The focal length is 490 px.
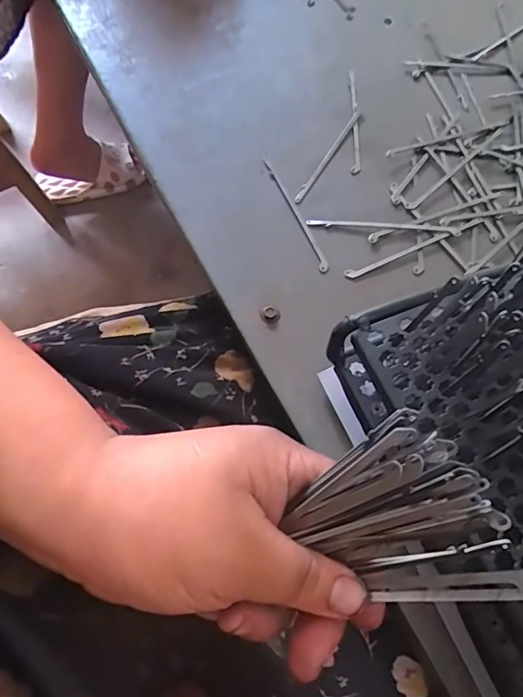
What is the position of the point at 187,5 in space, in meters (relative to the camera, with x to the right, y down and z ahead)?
(-0.069, -0.317, 0.453)

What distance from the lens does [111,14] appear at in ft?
1.461

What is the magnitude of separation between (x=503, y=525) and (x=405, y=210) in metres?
0.266

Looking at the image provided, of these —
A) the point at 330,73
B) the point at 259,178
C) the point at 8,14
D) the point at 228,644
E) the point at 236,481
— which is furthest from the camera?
the point at 8,14

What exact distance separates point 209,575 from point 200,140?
0.343 m

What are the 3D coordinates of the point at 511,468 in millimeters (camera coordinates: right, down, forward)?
(108, 52, 212)

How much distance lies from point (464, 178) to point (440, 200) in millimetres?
31

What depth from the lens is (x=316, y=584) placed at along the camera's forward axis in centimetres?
17.8

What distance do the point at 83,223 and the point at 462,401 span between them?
91.4cm

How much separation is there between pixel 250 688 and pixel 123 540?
4.54 inches

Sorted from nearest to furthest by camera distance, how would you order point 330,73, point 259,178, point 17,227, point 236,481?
point 236,481 < point 259,178 < point 330,73 < point 17,227

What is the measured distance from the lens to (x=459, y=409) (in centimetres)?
22.3

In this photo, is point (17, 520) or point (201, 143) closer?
point (17, 520)

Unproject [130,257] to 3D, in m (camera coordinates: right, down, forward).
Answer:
(-0.257, -0.179, 0.964)

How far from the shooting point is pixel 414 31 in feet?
1.512

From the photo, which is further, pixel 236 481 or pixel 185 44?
pixel 185 44

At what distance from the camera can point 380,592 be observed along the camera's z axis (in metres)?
0.188

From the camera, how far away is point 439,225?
0.363m

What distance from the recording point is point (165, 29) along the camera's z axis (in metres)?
0.446

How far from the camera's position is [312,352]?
322 millimetres

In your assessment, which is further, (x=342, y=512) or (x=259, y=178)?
(x=259, y=178)

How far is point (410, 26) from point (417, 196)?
20.7 centimetres

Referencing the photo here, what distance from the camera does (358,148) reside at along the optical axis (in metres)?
0.398
